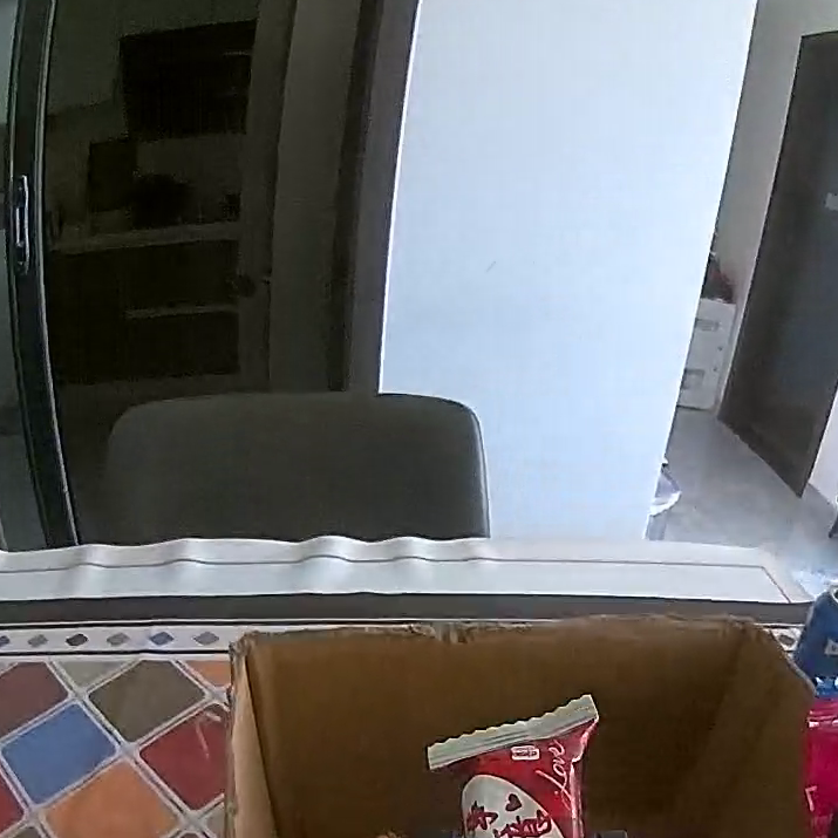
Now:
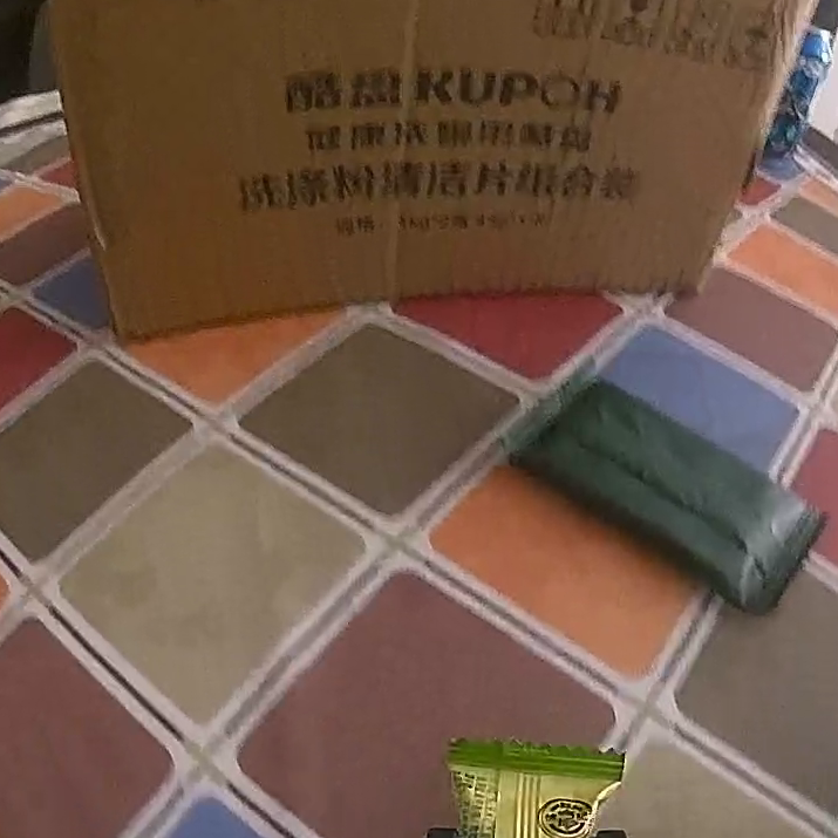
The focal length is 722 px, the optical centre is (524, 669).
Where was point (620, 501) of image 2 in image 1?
out of view
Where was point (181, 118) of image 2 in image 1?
out of view
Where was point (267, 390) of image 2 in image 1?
out of view
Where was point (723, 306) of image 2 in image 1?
out of view
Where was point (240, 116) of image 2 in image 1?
out of view
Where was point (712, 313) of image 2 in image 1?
out of view
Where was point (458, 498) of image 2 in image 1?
out of view
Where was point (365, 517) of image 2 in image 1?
out of view
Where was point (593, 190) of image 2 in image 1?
out of view
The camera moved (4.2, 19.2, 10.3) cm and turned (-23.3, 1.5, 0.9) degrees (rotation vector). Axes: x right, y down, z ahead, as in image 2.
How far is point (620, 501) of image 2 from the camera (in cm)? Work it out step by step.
Match in image 1: out of view, so can't triangulate
Depth ≈ 19.2 cm
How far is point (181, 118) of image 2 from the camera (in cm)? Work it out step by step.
Match in image 1: out of view, so can't triangulate
Depth ≈ 14.3 cm
